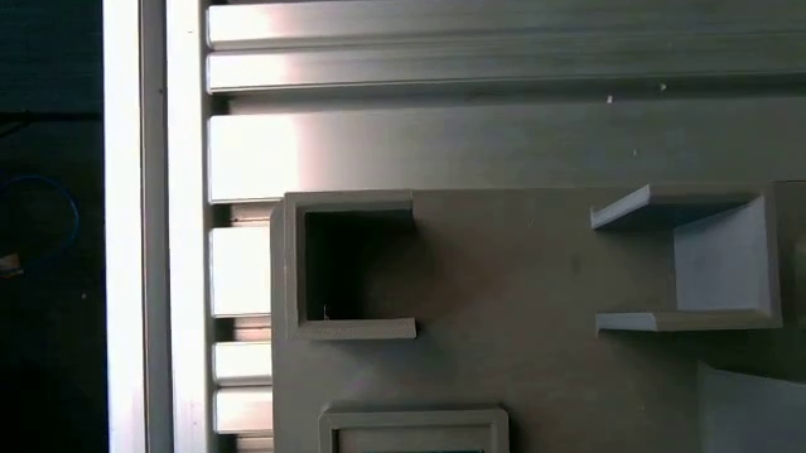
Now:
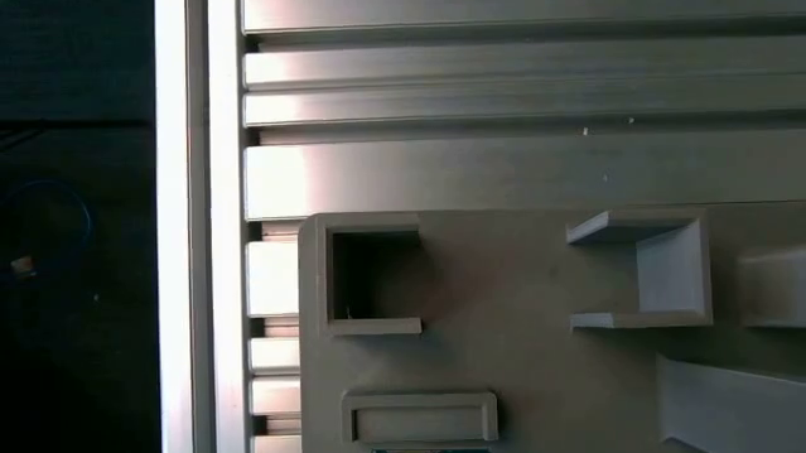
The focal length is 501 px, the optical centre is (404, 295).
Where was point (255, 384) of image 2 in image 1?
[220, 397]
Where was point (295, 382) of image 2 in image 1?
[268, 395]
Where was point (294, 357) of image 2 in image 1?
[267, 365]
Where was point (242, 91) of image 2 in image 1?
[206, 50]
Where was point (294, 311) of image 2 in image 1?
[267, 309]
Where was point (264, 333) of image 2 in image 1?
[232, 336]
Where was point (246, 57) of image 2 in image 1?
[210, 10]
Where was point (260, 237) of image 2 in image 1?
[228, 223]
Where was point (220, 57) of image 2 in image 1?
[179, 11]
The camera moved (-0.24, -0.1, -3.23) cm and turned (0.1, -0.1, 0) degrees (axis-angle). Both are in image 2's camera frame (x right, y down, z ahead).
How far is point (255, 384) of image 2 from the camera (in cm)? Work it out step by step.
In image 1: (220, 397)
Lens distortion: small
Corrected for the turn = (220, 397) rotated by (-0.1, 0.1, 0) degrees = (221, 398)
Shift in x = 221 - 255 = -34 px
Pixels from centre = 221 - 404 = -183 px
Depth = (focal length * move right - pixels from centre * move ahead) / shift = (501 * (-0.24) - (-183) * (-3.23)) / (-34) = (-120.24 - 591.09) / (-34) = -711.33 / (-34) = 20.9 cm
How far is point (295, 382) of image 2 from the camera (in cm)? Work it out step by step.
In image 1: (268, 395)
Lens distortion: small
Corrected for the turn = (268, 395) rotated by (-0.1, 0.1, 0) degrees = (269, 396)
Shift in x = 269 - 295 = -26 px
Pixels from centre = 269 - 404 = -135 px
Depth = (focal length * move right - pixels from centre * move ahead) / shift = (501 * (-0.24) - (-135) * (-3.23)) / (-26) = (-120.24 - 436.05) / (-26) = -556.29 / (-26) = 21.4 cm
